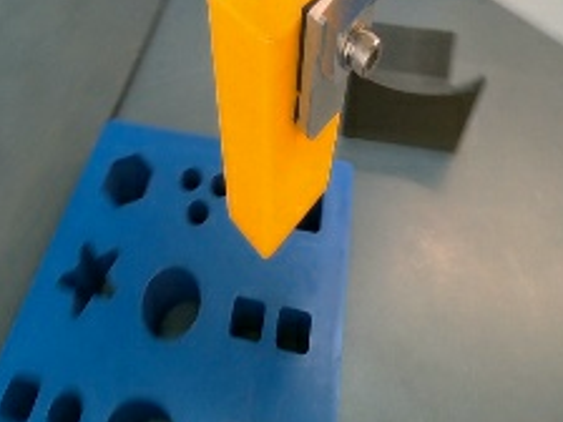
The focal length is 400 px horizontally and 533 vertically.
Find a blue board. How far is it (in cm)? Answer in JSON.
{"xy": [149, 345], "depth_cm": 26.9}
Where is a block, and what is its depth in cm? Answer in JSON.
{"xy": [275, 174], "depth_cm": 15.5}
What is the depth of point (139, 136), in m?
0.357
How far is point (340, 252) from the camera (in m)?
0.299
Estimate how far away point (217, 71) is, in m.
0.141
